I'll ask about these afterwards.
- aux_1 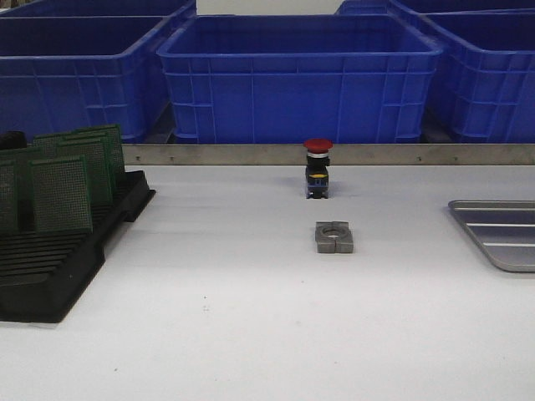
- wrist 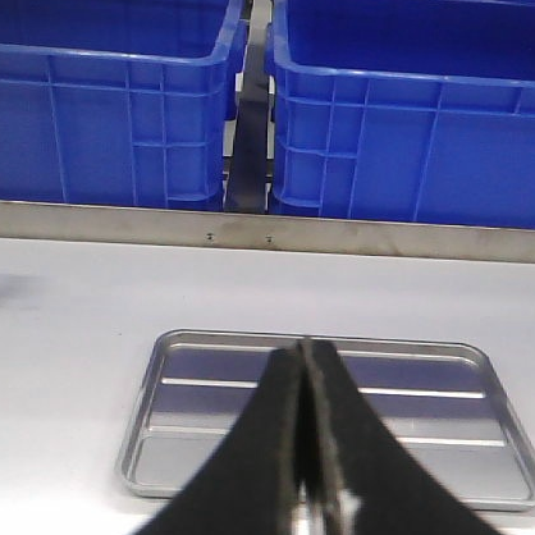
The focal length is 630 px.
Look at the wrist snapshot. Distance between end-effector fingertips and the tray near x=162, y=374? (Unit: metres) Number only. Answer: 0.325
